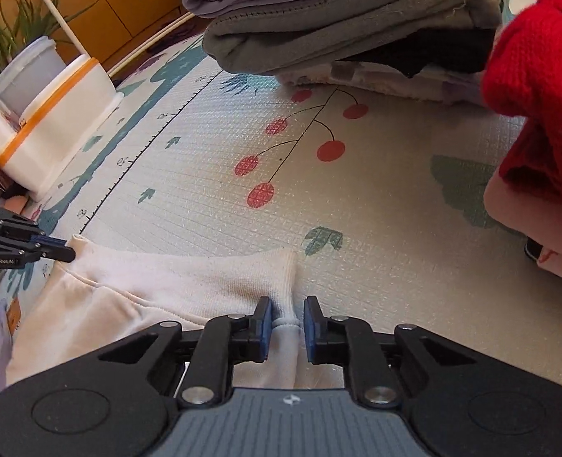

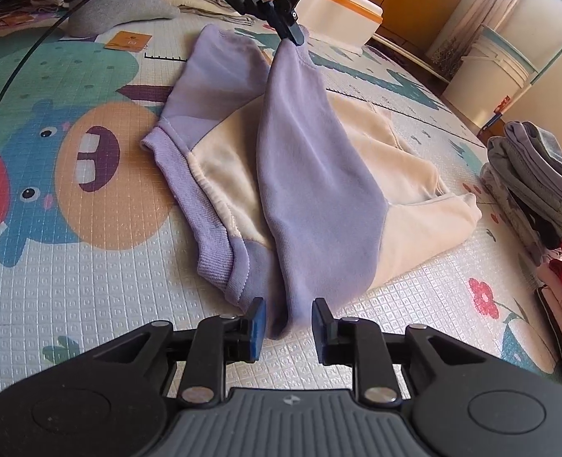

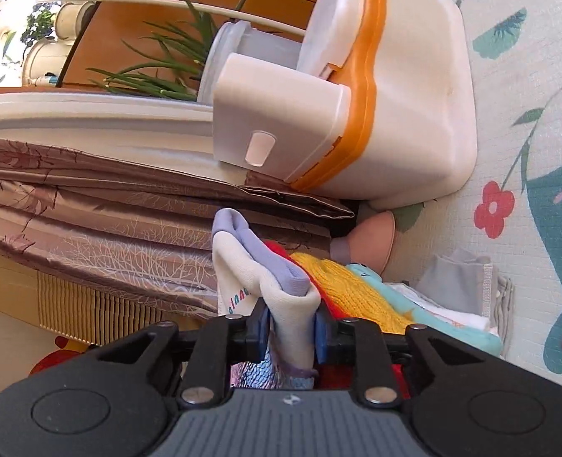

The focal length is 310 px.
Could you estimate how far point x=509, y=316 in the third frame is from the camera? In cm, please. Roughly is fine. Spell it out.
Twenty-three centimetres
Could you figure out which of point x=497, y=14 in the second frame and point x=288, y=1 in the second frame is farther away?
Point x=497, y=14 in the second frame
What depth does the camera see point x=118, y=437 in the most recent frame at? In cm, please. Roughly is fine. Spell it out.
Four centimetres
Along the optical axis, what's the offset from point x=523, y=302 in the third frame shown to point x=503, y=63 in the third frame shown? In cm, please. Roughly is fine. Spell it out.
Five centimetres
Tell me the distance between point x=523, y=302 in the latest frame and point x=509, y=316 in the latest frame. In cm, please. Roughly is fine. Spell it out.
Two centimetres
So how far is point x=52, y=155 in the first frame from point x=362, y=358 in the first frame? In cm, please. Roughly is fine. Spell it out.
Eighty-two centimetres
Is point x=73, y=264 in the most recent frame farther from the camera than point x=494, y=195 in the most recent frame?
Yes
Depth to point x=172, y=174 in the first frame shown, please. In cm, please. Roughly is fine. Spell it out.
Thirty-three centimetres
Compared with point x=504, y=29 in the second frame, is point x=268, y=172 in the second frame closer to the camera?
Yes
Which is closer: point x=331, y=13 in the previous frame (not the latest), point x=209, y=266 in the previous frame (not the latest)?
Point x=209, y=266 in the previous frame (not the latest)
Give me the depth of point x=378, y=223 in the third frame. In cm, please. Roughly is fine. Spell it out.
Forty-nine centimetres
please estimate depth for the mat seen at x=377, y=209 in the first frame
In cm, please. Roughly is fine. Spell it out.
Nineteen centimetres
